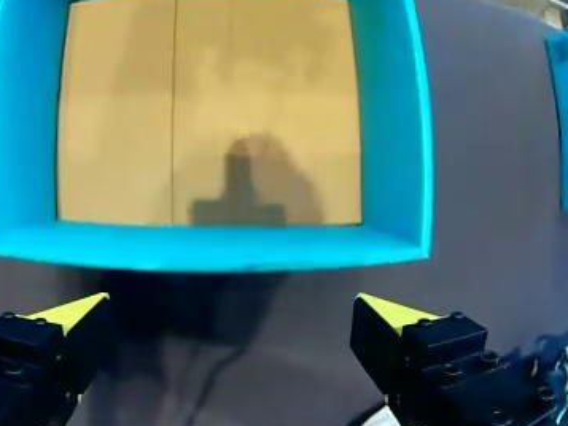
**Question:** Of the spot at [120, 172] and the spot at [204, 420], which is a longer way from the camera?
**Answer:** spot at [204, 420]

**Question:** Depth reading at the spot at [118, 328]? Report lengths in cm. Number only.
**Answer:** 36.2

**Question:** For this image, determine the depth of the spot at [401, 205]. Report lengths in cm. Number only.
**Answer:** 28.8

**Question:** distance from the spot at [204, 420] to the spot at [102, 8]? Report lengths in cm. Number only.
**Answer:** 55.5

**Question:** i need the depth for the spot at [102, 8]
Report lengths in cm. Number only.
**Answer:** 30.7

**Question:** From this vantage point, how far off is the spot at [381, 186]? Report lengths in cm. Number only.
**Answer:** 33.0

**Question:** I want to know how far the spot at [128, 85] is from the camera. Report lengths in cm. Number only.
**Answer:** 32.6

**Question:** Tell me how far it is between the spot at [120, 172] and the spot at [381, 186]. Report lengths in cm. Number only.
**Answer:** 27.8

